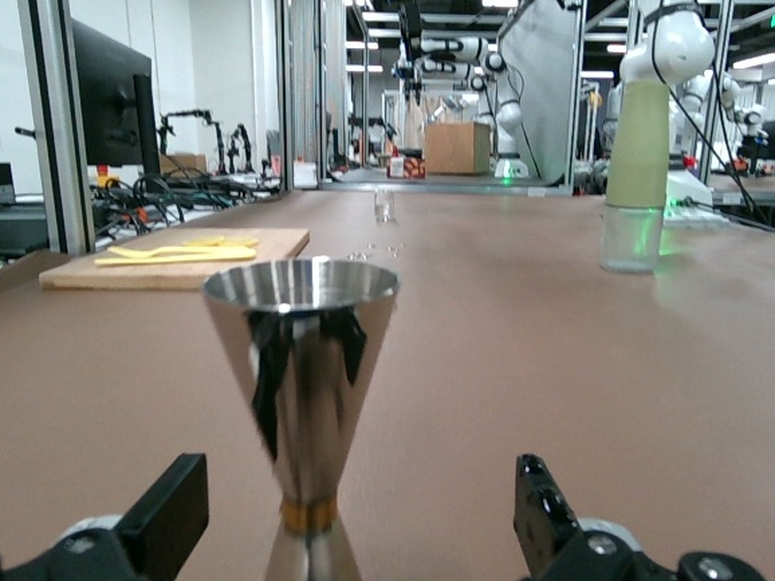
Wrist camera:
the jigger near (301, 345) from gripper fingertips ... 7 cm
